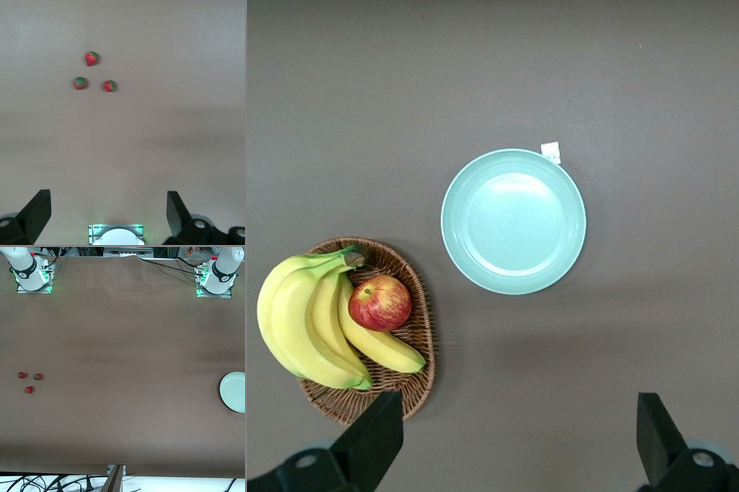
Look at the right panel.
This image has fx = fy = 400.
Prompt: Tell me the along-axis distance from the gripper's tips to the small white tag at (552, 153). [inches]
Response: 15.9 inches

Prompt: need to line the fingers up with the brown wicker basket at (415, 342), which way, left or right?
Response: left

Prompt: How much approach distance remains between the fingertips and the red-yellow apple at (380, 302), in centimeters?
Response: 34.5 centimeters

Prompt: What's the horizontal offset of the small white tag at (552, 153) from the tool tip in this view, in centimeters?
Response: right 1.7 centimeters

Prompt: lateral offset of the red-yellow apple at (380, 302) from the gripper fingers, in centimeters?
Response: left 20.4 centimeters

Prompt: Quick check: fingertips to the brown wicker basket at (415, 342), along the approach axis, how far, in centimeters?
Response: 39.8 centimeters

